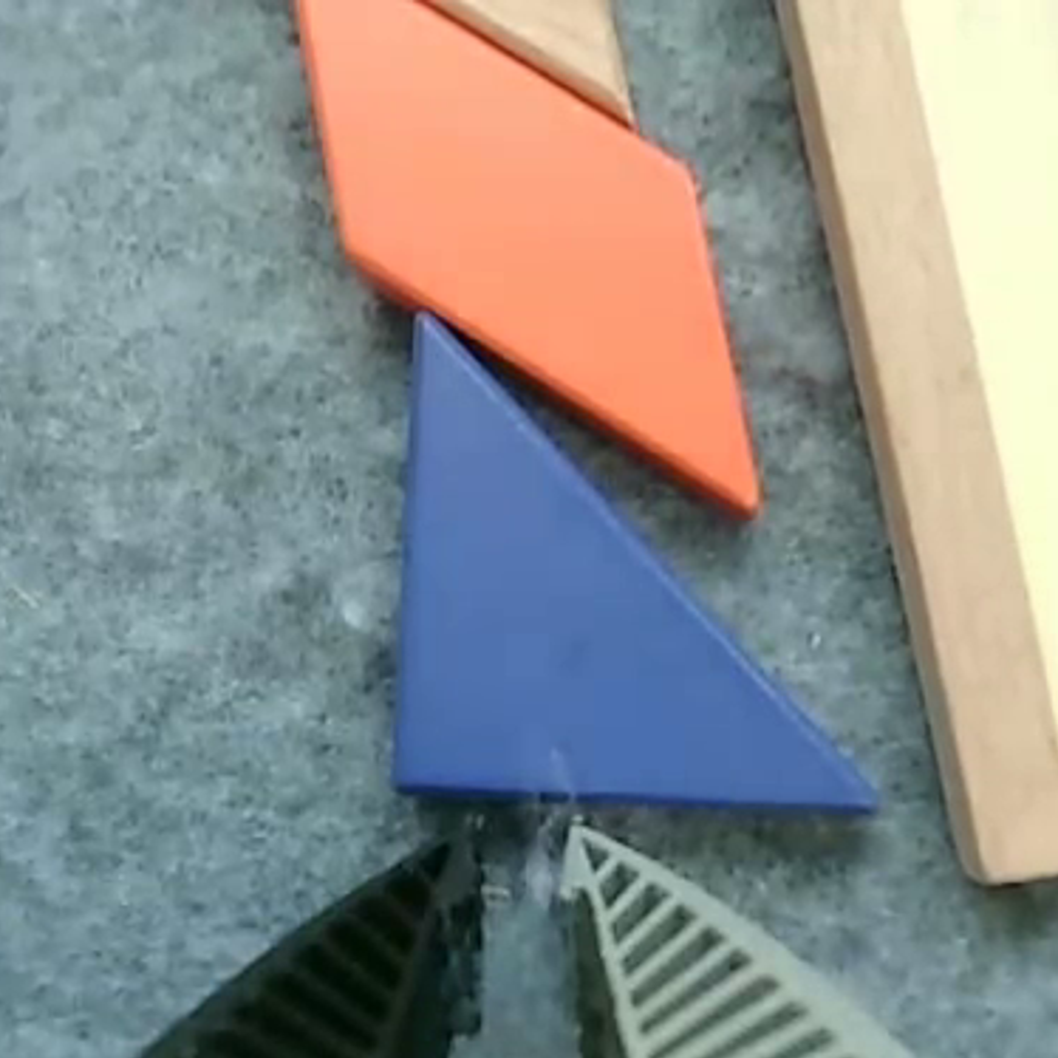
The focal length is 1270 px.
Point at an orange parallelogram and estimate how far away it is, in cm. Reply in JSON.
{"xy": [502, 210], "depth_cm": 12.6}
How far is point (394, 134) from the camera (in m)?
0.127
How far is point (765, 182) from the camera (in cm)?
13.4
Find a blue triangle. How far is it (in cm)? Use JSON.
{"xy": [564, 671], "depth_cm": 12.3}
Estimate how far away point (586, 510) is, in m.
0.124
